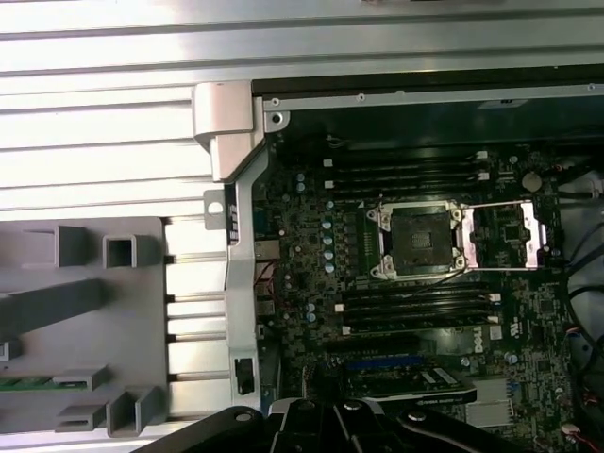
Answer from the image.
Prompt: What's the straight distance from point (579, 359) over to the black socket at (415, 241)?
Response: 20 cm

Prompt: If I drew a straight line from point (427, 253) to point (401, 332), how long would it be?
Response: 8 cm

Prompt: Quick check: how far is point (266, 191) from point (111, 113)?
Response: 18 cm

